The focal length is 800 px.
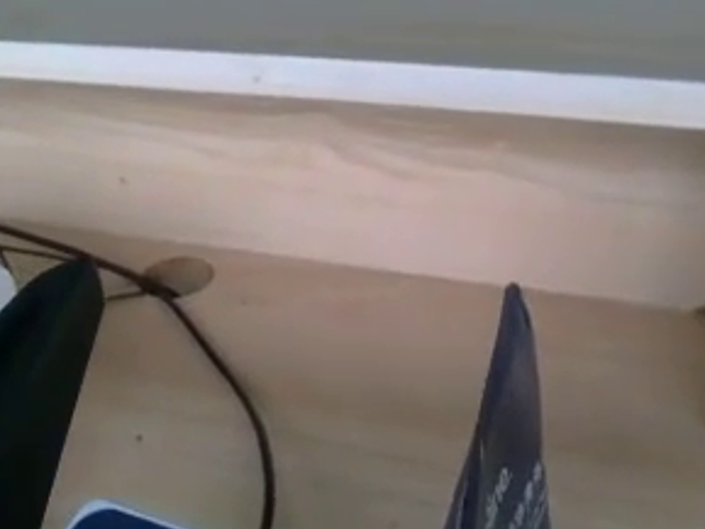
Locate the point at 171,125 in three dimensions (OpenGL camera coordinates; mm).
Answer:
(-110, 84, -496)

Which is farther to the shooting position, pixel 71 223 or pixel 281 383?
pixel 71 223

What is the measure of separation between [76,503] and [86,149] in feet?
0.824

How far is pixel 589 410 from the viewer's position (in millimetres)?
393

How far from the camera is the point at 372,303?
1.561ft

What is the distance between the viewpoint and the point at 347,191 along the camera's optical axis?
48.0 cm

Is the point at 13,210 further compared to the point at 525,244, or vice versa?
the point at 13,210

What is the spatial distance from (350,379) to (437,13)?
0.187 m

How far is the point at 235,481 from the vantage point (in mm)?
371

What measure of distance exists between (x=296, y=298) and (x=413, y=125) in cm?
12.5

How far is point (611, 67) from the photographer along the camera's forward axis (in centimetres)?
30.3

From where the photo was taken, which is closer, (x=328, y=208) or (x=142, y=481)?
(x=142, y=481)

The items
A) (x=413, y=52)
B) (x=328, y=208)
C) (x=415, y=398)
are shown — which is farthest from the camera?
(x=328, y=208)

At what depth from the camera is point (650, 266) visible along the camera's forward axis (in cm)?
44.4

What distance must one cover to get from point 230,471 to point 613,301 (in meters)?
0.239

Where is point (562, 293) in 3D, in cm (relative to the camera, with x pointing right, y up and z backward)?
(12.3, -1.8, -47.1)

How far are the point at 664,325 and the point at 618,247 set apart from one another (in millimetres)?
50

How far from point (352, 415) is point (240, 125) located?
0.188 metres

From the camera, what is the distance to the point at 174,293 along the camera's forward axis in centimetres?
49.8

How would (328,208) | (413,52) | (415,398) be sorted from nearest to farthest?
(413,52) → (415,398) → (328,208)

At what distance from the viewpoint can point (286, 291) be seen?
491 millimetres

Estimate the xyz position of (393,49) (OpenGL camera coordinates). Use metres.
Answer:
(0.017, 0.087, -0.331)

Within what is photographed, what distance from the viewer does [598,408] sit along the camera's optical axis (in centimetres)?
39.4
